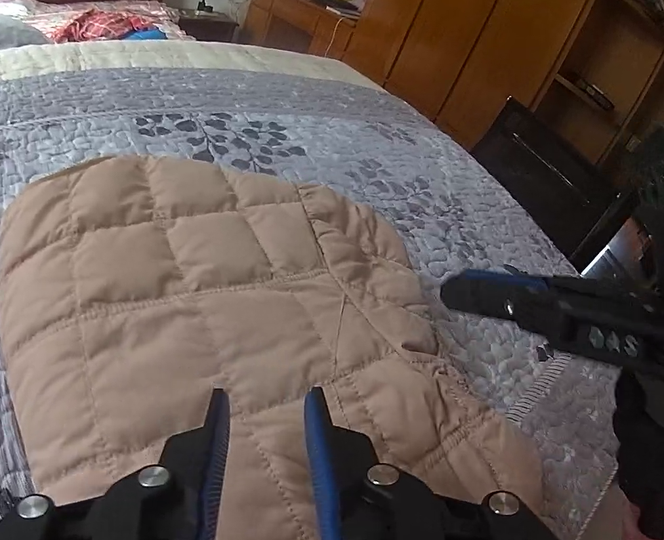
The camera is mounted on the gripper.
Which of the surface at x=309, y=535 or the surface at x=159, y=93 is the shorter distance from the camera?
The surface at x=309, y=535
Distance from camera: which is greater, the surface at x=80, y=256 or the surface at x=87, y=95?
The surface at x=87, y=95
If I'm looking through this camera, how far away is the surface at x=590, y=335? Report lengths in meters.
0.130 metres
Let me know the depth of the surface at x=380, y=502. Report lengths in meters.
0.069 metres
Let me know the depth of the surface at x=127, y=81. Report lengths in meters.
0.470 metres
Find the distance between the surface at x=380, y=502 and the surface at x=87, y=95. Report lengths in meters.
0.539 metres
need distance the surface at x=159, y=93 to the surface at x=127, y=81
Report lengths in meters.
0.061 metres
